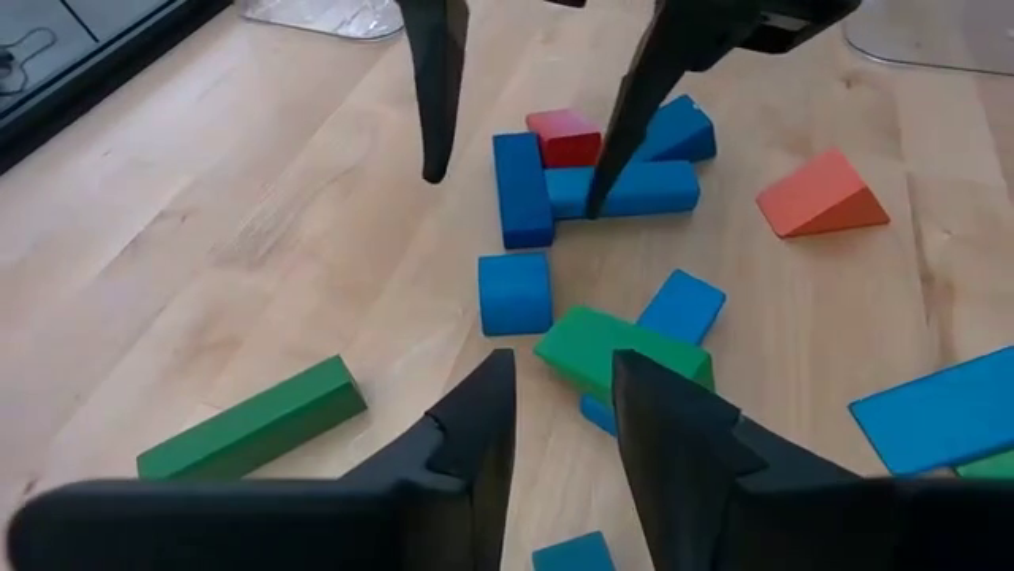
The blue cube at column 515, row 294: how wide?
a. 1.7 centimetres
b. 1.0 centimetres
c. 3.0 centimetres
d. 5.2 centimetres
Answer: c
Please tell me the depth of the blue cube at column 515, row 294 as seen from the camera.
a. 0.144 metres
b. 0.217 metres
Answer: b
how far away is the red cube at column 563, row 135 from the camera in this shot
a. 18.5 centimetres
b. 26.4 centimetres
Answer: b
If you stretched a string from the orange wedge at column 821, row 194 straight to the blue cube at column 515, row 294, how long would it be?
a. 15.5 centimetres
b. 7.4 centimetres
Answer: a
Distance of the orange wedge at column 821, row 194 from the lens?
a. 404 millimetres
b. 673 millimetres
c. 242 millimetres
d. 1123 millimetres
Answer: c
